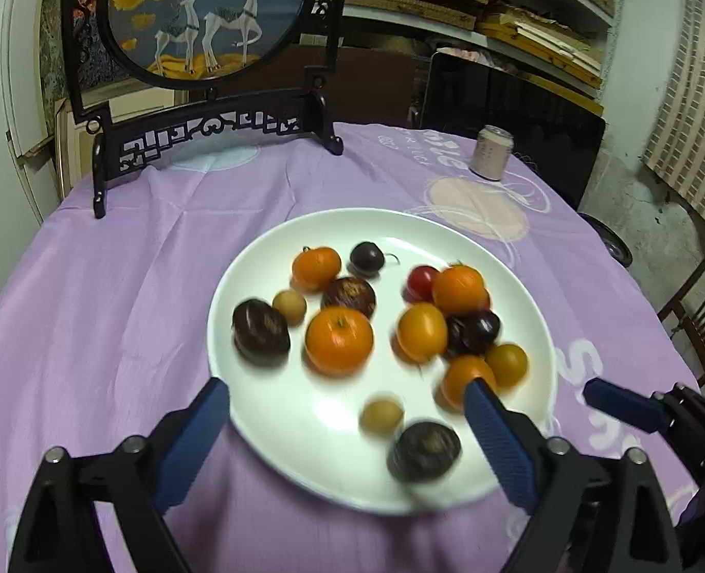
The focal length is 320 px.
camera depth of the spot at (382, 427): 17.0 centimetres
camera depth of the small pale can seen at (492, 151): 46.4 centimetres
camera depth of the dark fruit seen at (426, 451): 15.3 centimetres
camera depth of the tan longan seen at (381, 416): 17.0 centimetres
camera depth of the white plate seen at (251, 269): 23.1 centimetres
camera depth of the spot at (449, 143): 59.5 centimetres
